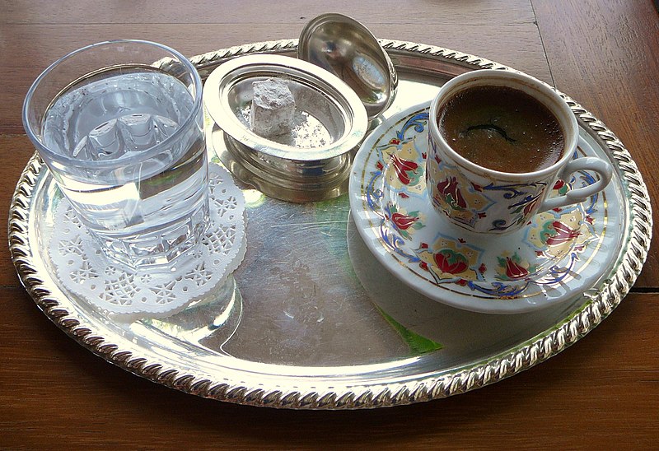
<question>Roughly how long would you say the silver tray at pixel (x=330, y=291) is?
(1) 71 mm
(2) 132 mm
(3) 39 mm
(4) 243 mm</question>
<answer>4</answer>
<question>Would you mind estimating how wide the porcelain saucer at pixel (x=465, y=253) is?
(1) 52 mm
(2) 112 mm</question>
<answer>2</answer>
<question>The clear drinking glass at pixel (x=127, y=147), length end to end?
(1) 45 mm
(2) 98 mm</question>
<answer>2</answer>
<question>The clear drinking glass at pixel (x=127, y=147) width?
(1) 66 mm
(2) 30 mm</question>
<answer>1</answer>
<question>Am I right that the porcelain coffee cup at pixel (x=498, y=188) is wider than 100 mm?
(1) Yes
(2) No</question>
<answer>2</answer>
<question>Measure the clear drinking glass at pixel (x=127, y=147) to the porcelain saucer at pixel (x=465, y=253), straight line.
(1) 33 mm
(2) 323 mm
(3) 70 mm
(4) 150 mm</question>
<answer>4</answer>
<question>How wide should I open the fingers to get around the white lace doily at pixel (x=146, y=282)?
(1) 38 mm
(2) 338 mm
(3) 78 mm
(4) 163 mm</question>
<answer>3</answer>
